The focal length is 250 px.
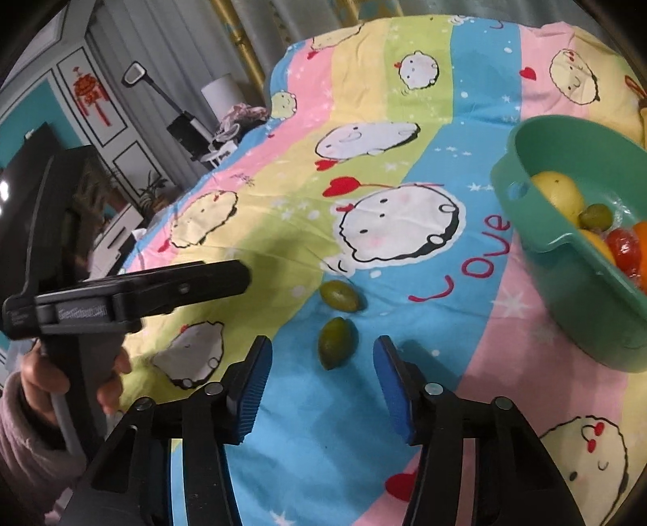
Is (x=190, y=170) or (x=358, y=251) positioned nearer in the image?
(x=358, y=251)

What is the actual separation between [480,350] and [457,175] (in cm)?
17.7

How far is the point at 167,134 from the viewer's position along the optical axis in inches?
56.22

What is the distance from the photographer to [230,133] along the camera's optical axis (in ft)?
1.985

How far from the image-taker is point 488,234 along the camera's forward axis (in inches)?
6.15

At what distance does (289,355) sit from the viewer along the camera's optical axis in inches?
6.17

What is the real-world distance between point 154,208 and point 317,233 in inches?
90.61

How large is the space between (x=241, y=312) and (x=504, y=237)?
8.56 inches

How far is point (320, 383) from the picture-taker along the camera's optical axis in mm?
137

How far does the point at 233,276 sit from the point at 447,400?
11.0 centimetres

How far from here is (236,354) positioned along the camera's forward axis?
0.173m

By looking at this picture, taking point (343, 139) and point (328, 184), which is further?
point (343, 139)

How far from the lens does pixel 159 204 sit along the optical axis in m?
1.885

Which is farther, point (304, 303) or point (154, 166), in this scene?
point (154, 166)

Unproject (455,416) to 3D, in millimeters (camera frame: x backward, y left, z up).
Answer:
(-59, -40, -42)

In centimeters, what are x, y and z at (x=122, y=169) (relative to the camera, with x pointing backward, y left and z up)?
(-157.2, 180.3, 97.2)

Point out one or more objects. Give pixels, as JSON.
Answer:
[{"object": "green plastic basin", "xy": [565, 266]}, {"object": "red fruit", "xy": [625, 249]}, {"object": "small green fruit", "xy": [594, 216]}, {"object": "yellow fruit", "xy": [559, 194]}]

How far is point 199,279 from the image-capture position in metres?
0.108
